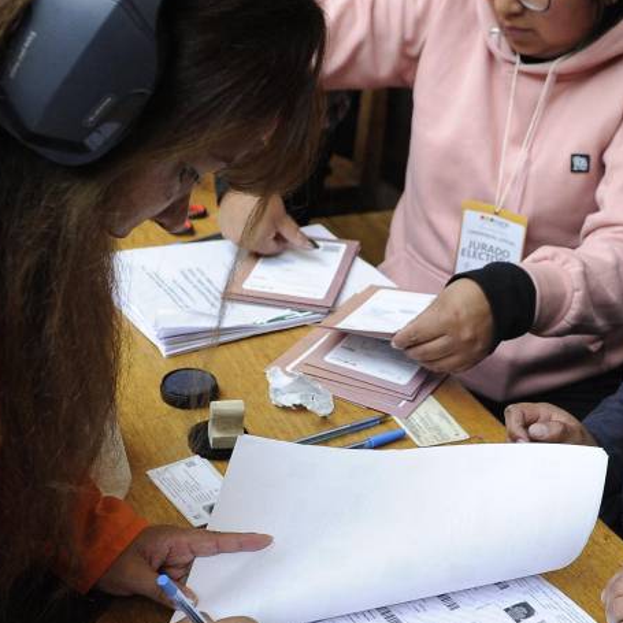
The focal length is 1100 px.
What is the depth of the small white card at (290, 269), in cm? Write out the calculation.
Edges: (241, 289), (351, 253)
True size ≈ 18.6 cm
Size in pixels = √((351 − 241)² + (289 − 253)²) = 116 px
Distance from the camera = focal length × true size / size in pixels = 1100 × 18.6 / 116 = 176.4 cm
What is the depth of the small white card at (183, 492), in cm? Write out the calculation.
Edges: (157, 466), (208, 525)
True size ≈ 9.0 cm
Size in pixels = √((208 − 157)² + (525 − 466)²) = 78 px
Distance from the camera = focal length × true size / size in pixels = 1100 × 9.0 / 78 = 126.9 cm
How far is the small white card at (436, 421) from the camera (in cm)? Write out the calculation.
Edges: (429, 397), (460, 443)
True size ≈ 7.3 cm
Size in pixels = √((460 − 429)² + (443 − 397)²) = 55 px
Distance from the camera = focal length × true size / size in pixels = 1100 × 7.3 / 55 = 146.0 cm
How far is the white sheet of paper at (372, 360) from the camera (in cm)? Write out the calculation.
Edges: (332, 347), (421, 374)
True size ≈ 13.1 cm
Size in pixels = √((421 − 332)² + (374 − 347)²) = 93 px
Distance from the camera = focal length × true size / size in pixels = 1100 × 13.1 / 93 = 154.9 cm
